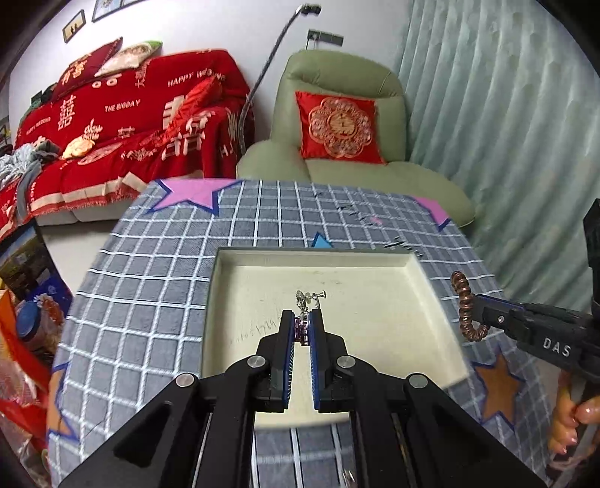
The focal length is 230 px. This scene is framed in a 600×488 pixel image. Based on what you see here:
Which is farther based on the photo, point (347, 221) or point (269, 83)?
point (269, 83)

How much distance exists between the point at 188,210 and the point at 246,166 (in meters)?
0.366

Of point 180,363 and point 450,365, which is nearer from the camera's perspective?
point 180,363

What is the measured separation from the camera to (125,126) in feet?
3.211

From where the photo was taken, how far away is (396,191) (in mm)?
809

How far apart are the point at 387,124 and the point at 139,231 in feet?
4.089

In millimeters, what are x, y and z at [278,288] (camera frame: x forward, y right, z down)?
(291, -31, 40)

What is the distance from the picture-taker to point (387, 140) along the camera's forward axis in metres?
1.084

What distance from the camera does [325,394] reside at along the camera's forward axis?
2.51 inches

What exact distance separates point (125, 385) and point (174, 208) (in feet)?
1.054

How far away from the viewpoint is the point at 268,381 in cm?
6.9

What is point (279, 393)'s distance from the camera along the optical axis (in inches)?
2.49

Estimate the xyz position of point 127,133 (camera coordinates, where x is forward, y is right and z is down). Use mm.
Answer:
(1001, -1120, -786)

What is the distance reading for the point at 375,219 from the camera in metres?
0.450

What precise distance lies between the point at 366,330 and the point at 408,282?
0.405 feet

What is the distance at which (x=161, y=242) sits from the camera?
31.9 cm

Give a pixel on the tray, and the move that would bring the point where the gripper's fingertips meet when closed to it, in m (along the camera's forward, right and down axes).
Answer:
(431,293), offset (0.159, 0.183, 0.017)

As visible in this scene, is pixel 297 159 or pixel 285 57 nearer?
pixel 297 159
